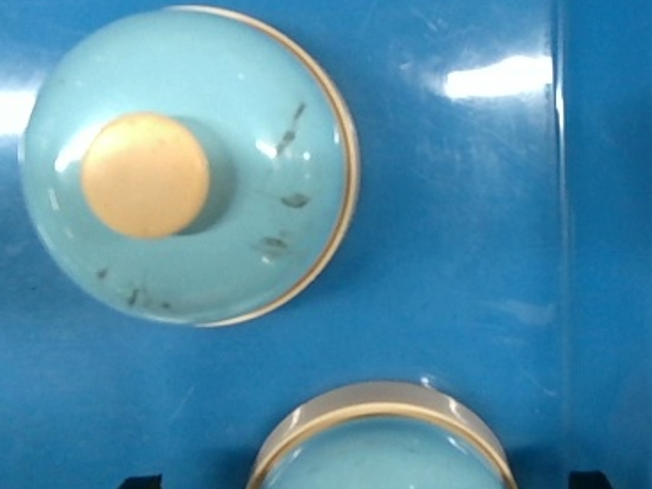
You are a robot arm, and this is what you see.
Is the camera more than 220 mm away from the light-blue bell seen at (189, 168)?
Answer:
No.
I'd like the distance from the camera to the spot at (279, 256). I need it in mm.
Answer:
124 mm.
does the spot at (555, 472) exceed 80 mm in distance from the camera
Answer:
Yes.
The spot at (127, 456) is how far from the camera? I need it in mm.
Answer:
167 mm.
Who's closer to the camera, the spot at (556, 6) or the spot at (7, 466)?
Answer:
The spot at (556, 6).
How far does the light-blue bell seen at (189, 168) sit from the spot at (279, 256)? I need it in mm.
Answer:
23 mm.
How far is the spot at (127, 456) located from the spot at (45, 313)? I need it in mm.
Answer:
38 mm.
